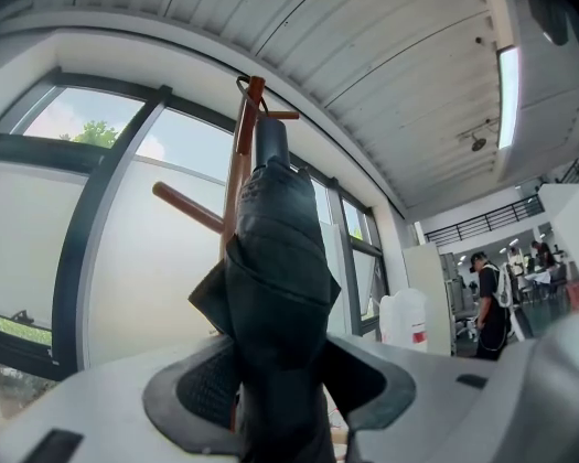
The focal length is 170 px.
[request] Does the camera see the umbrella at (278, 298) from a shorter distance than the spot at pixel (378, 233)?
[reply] Yes.
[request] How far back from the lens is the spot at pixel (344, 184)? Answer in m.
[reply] About 1.778 m.
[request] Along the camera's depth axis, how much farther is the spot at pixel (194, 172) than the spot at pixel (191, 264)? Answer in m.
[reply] About 0.152 m.
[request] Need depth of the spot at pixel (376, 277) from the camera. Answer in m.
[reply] About 1.857 m.
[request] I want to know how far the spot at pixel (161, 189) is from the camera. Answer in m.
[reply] About 0.149 m.
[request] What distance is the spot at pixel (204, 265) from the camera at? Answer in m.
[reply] About 0.693 m.
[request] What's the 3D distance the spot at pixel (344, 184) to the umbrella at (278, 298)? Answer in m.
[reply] About 1.893 m.
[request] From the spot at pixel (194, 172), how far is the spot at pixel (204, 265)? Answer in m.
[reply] About 0.507 m.
